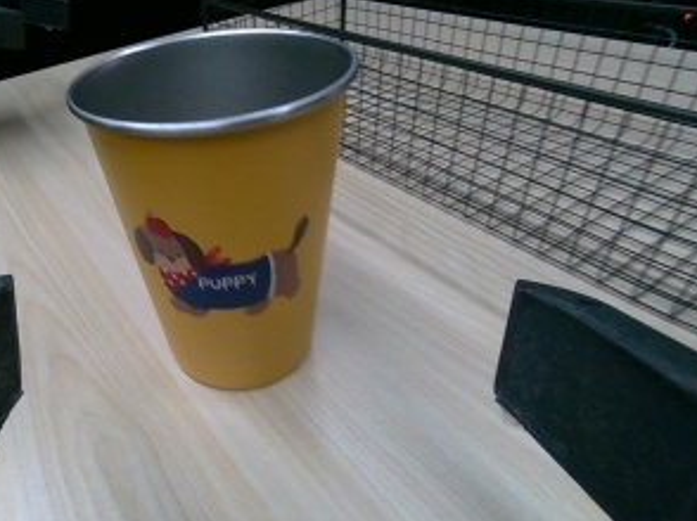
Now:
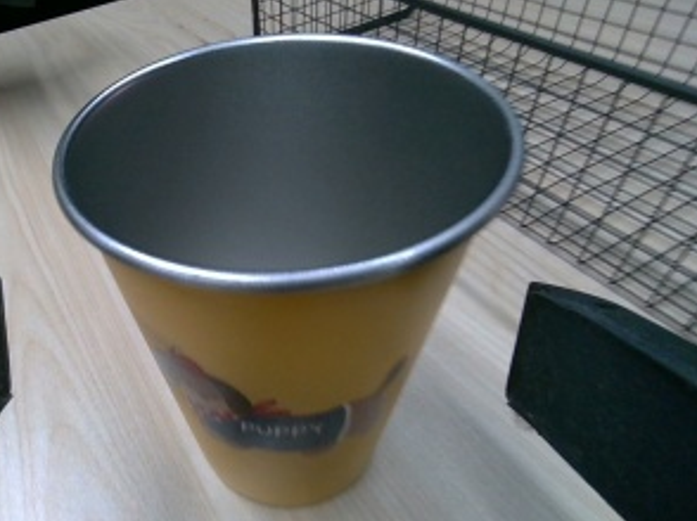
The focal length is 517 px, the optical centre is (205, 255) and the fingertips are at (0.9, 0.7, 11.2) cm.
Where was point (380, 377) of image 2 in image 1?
[291, 231]
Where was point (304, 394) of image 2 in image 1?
[239, 241]
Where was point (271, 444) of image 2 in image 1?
[222, 300]
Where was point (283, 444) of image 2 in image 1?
[230, 298]
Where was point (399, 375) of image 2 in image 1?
[306, 236]
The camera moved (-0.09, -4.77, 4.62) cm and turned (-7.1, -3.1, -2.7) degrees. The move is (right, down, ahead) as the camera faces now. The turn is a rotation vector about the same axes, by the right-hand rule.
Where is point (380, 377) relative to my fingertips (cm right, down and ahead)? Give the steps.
Same point in image 1: (291, 231)
Lens distortion: small
Corrected for the turn = (291, 231) rotated by (7.1, 3.1, 2.7) degrees = (324, 170)
Disparity in y = 170 − 377 = -207 px
Pixels from centre = 170 − 255 = -85 px
Depth = (focal length × move down − pixels from centre × move ahead) / disparity = (517 × (-4.77) − (-85) × 4.62) / (-207) = (-2466.09 − (-392.7)) / (-207) = -2073.39 / (-207) = 10.0 cm
Right of the camera = (x − centre x) × depth / focal length = (380 − 205) × 10.0 / 517 = 3.4 cm
Down from the camera = (y − centre y) × depth / focal length = (377 − 255) × 10.0 / 517 = 2.4 cm
From the fingertips = (right, down, depth) − fingertips = (3.4, 2.4, 10.0) − (0.9, 0.7, 11.2) = (2.5, 1.7, -1.2) cm
Between the fingers? maybe
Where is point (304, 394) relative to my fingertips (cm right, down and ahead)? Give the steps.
Same point in image 1: (239, 241)
Lens distortion: small
Corrected for the turn = (239, 241) rotated by (7.1, 3.1, 2.7) degrees = (270, 178)
Disparity in y = 178 − 394 = -216 px
Pixels from centre = 178 − 255 = -77 px
Depth = (focal length × move down − pixels from centre × move ahead) / disparity = (517 × (-4.77) − (-77) × 4.62) / (-216) = (-2466.09 − (-355.74)) / (-216) = -2110.35 / (-216) = 9.8 cm
Right of the camera = (x − centre x) × depth / focal length = (304 − 205) × 9.8 / 517 = 1.9 cm
Down from the camera = (y − centre y) × depth / focal length = (394 − 255) × 9.8 / 517 = 2.6 cm
From the fingertips = (right, down, depth) − fingertips = (1.9, 2.6, 9.8) − (0.9, 0.7, 11.2) = (1.0, 1.9, -1.4) cm
Between the fingers? maybe
